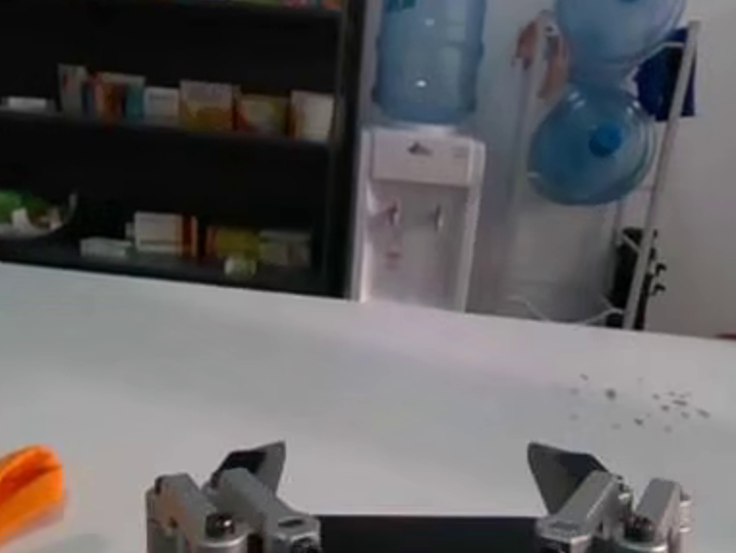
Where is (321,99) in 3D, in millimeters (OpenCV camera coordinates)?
(-114, -434, 1603)

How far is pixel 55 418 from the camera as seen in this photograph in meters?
0.418

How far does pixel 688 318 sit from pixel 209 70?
5.249ft

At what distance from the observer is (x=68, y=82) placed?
1.854 meters

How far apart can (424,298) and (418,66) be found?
1.843ft

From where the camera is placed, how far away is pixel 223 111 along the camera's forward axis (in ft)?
5.849

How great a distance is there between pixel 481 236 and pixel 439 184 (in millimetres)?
350

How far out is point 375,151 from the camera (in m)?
1.507

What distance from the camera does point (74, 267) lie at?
68.37 inches

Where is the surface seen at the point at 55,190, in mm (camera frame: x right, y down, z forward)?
(-957, -261, 1978)

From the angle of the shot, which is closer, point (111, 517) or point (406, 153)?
point (111, 517)

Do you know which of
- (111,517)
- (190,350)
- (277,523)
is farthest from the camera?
(190,350)

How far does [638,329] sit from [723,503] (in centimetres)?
157.5

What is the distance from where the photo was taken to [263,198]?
1910 millimetres

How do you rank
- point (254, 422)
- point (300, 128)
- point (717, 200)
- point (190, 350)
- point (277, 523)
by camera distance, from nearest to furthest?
point (277, 523) → point (254, 422) → point (190, 350) → point (300, 128) → point (717, 200)

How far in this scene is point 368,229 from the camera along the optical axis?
1.580 meters

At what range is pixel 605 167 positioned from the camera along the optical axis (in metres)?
1.413

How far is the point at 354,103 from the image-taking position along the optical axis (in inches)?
69.00

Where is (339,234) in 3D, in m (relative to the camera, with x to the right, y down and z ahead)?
(-0.086, -0.122, 1.915)

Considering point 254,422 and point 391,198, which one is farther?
point 391,198

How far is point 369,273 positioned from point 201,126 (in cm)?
59.4

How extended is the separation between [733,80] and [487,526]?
193.0 centimetres

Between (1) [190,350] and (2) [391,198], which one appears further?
(2) [391,198]
